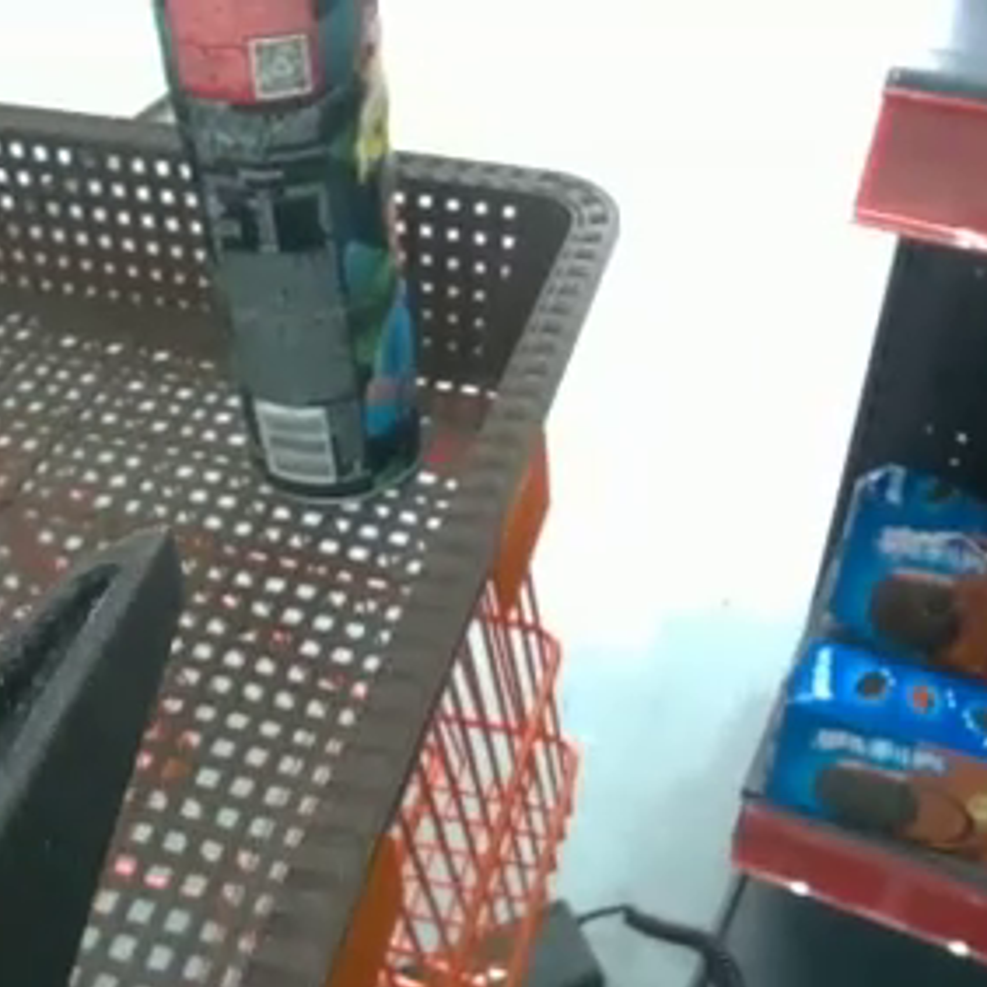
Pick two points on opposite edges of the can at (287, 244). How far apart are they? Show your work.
Actual size ~ 5.3 cm
Edge pixels: (211, 253), (396, 232)
Size in pixels = sqrt((396 - 211)**2 + (253 - 232)**2) = 186 px
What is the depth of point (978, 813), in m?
0.560
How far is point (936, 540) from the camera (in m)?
0.631
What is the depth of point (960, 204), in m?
0.327
